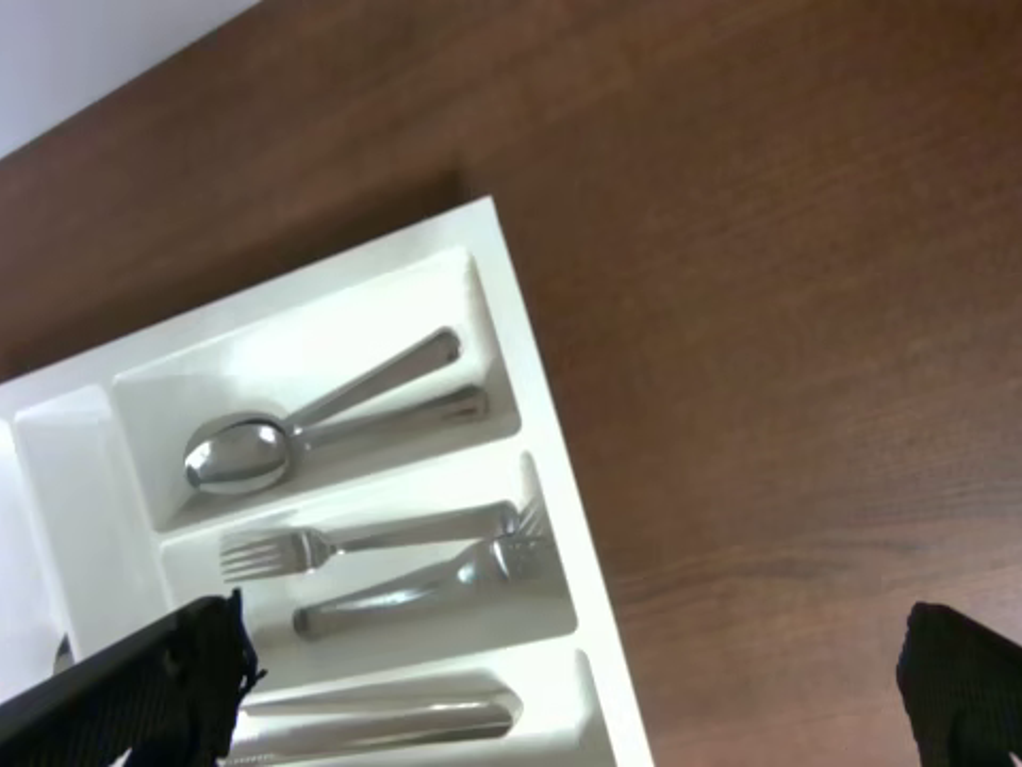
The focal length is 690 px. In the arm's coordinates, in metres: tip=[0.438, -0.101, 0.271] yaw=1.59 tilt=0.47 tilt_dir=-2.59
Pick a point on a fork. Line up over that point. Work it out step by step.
Fork: pixel (288, 552)
Spot straight below the gripper: (703, 433)
Error right in the image ≈ -0.249 m
Error up in the image ≈ -0.081 m
Image right, in the arm's axes = (cos(yaw), sin(yaw)) = (cos(1.59), sin(1.59)) = (-0.019, 1.000)
Image up, in the arm's axes = (-sin(yaw), cos(yaw)) = (-1.000, -0.019)
Move = error right · image right + error up · image up = -0.249 · (-0.019, 1.000) + (-0.081) · (-1.000, -0.019) = (0.086, -0.247) m
Target = tip + move = (0.438, -0.101) + (0.086, -0.247) = (0.524, -0.348) m
Distance to move = √(0.086² + (-0.247)²) = 0.262 m
Lined up before the move (within 0.02 m)? 0.262 ≥ 0.02, so no
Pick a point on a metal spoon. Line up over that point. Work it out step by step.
Metal spoon: pixel (245, 446)
Spot straight below the gripper: (703, 433)
Error right in the image ≈ -0.269 m
Error up in the image ≈ -0.015 m
Image right, in the arm's axes = (cos(yaw), sin(yaw)) = (cos(1.59), sin(1.59)) = (-0.019, 1.000)
Image up, in the arm's axes = (-sin(yaw), cos(yaw)) = (-1.000, -0.019)
Move = error right · image right + error up · image up = -0.269 · (-0.019, 1.000) + (-0.015) · (-1.000, -0.019) = (0.020, -0.269) m
Target = tip + move = (0.438, -0.101) + (0.020, -0.269) = (0.458, -0.370) m
Distance to move = √(0.020² + (-0.269)²) = 0.270 m
Lined up before the move (within 0.02 m)? 0.270 ≥ 0.02, so no
